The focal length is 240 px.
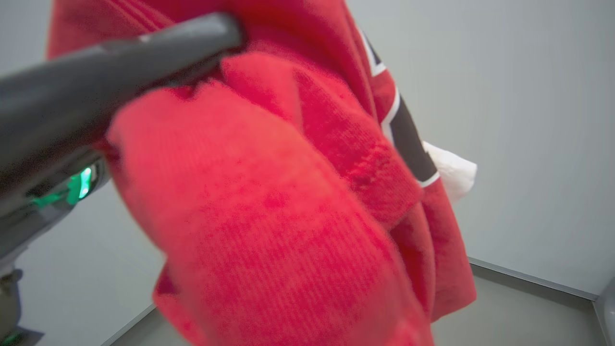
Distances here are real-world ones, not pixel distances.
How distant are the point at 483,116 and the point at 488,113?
0.011 meters

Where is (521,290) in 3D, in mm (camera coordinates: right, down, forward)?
(560, 312, 596)

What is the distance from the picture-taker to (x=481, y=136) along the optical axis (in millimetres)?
488

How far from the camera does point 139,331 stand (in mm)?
590

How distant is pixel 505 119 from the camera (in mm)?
454

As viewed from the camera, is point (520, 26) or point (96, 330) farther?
point (96, 330)

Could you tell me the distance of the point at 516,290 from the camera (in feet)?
1.969

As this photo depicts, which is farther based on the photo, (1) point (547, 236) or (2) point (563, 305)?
(2) point (563, 305)

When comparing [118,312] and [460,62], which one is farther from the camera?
[118,312]

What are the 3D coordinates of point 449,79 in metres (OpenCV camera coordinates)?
(0.291, -0.189, 0.476)

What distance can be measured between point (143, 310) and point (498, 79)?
96.4 cm

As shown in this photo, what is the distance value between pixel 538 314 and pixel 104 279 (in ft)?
3.288

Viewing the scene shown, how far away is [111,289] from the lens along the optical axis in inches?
19.86

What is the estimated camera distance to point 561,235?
476mm

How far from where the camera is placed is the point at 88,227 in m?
0.449

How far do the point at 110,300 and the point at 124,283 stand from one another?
0.041 metres

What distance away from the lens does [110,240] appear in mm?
487

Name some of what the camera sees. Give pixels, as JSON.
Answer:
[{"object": "clothing", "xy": [268, 216]}]
